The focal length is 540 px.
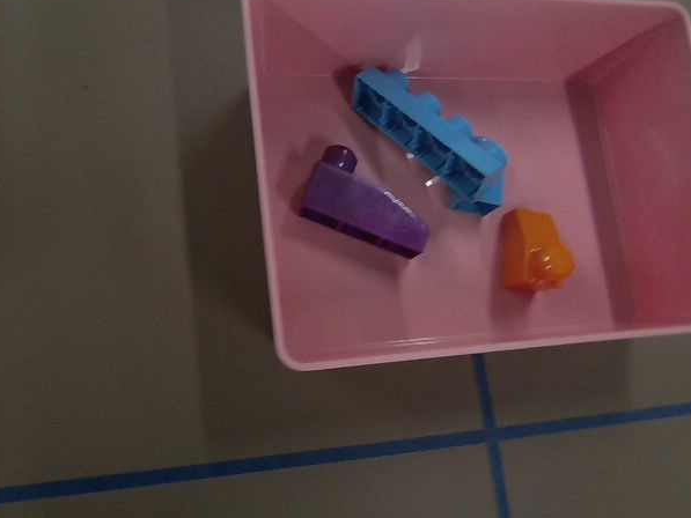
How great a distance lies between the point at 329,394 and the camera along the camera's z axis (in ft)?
1.30

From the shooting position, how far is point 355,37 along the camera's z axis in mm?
401

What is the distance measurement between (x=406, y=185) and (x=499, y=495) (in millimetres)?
251

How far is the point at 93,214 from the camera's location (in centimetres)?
38.7

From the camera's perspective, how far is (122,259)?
385mm

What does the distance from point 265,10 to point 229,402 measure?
0.888ft

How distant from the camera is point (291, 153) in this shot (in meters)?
0.42

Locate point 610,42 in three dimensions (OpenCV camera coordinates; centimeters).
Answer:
(21.6, -17.7, 44.3)

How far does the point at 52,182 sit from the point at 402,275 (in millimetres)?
268

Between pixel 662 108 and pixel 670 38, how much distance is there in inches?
2.05

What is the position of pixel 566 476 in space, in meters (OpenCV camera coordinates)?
(0.173, 0.171, 0.421)

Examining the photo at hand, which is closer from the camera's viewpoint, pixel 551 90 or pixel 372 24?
pixel 372 24

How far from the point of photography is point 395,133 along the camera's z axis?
42.7 centimetres

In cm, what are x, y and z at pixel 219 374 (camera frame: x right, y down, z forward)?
(-9.0, 8.3, 38.4)

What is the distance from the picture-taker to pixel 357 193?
1.308ft

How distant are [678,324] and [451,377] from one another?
0.16m

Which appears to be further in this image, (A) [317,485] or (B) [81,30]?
(B) [81,30]

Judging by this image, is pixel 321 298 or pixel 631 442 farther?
pixel 631 442

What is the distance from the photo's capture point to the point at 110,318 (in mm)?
377

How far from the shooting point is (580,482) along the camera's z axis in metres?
0.42

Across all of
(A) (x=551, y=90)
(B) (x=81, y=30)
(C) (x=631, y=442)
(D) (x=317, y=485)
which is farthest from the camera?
(A) (x=551, y=90)

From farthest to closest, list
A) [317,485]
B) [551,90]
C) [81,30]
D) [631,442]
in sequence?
[551,90] > [631,442] > [81,30] > [317,485]

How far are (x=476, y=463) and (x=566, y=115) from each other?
1.015 ft
